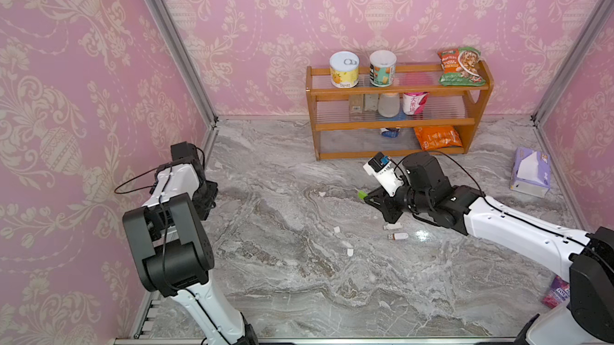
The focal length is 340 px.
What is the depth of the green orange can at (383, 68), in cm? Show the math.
Opposite edges: (383, 49), (383, 87)
Physical size ≈ 9.6 cm
Size in pixels = 87 - 49 = 38 px
Distance = focal length · physical size / size in pixels = 340 · 9.6 / 38 = 85.9 cm
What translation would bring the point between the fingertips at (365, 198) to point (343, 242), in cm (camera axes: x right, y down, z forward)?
-5.6, 13.4, 10.9
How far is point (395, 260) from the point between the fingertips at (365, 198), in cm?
20.5
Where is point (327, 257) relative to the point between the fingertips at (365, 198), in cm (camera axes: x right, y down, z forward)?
-9.8, 16.7, 8.2
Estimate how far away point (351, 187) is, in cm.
104.5
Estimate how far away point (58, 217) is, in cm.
64.2
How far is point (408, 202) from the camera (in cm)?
70.8
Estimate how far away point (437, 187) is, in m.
0.65
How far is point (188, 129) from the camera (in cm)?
113.8
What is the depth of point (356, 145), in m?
1.15
